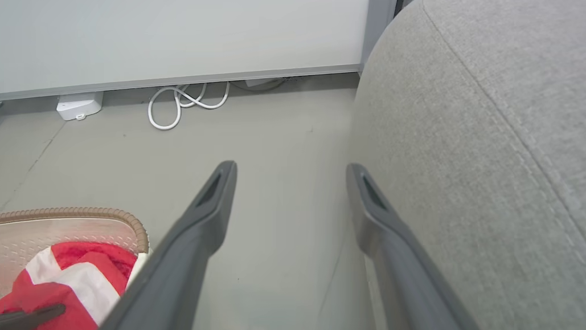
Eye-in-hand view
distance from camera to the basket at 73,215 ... 0.328 m
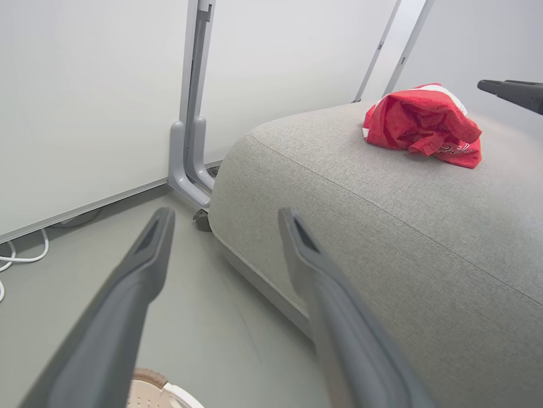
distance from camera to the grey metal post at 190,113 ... 0.709 m
